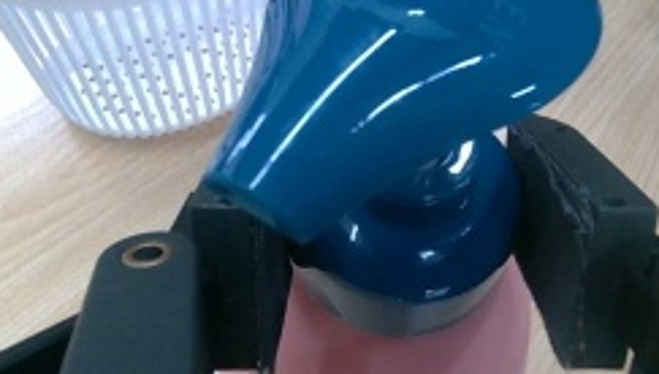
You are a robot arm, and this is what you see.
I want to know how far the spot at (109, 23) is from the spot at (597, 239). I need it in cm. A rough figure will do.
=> 20
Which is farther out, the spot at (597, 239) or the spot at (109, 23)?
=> spot at (109, 23)
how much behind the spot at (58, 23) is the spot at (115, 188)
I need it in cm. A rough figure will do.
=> 5
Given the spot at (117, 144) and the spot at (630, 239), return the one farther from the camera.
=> spot at (117, 144)
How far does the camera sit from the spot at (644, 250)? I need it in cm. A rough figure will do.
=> 8
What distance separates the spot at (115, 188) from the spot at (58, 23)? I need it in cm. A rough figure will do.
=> 8
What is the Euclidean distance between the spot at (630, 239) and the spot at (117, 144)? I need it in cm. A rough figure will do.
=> 26
